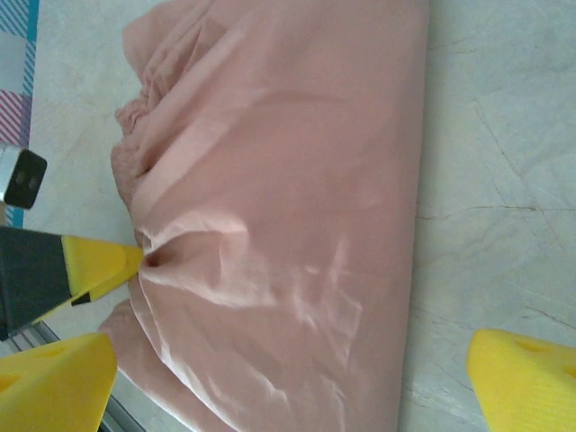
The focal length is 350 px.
(1) how far away is point [404, 111] from the camera in this shot
Report lengths in cm. Round it.
Solution: About 18 centimetres from the camera.
(2) Judge whether point [518, 18] lies more than 30 centimetres away from the camera. Return a boolean.
Solution: false
(3) Point [463, 234] — depth? Report lengths in cm. Round it.
Solution: Roughly 17 centimetres.
(4) How far back from the lens is point [244, 184]? Report lengths in cm. Round it.
Solution: Maybe 21 centimetres.
